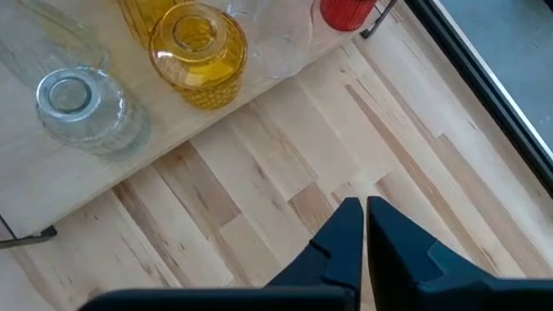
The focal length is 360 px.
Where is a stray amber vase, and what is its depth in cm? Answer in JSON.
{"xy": [197, 40], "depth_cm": 25.8}
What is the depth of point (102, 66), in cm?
32.3
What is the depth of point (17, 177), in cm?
30.1
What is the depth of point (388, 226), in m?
0.082
